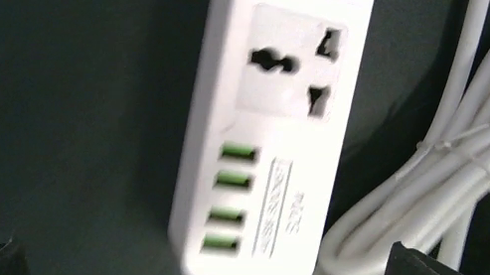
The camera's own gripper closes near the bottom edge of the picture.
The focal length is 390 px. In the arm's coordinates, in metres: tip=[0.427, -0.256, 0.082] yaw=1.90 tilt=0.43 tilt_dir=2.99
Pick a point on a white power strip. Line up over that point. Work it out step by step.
White power strip: pixel (283, 91)
Spot straight below the gripper: (186, 226)
Error right in the picture ≈ 0.031 m
Error up in the picture ≈ 0.043 m
Picture right, in the arm's axes = (cos(yaw), sin(yaw)) = (cos(1.90), sin(1.90)) = (-0.323, 0.946)
Picture up, in the arm's axes = (-sin(yaw), cos(yaw)) = (-0.946, -0.323)
Move = error right × picture right + error up × picture up = 0.031 × (-0.323, 0.946) + 0.043 × (-0.946, -0.323) = (-0.051, 0.015) m
Goal = tip + move = (0.427, -0.256) + (-0.051, 0.015) = (0.376, -0.241) m
Length of the move = √((-0.051)² + 0.015²) = 0.053 m
Lined up before moving (within 0.02 m)? 0.053 ≥ 0.02, so no
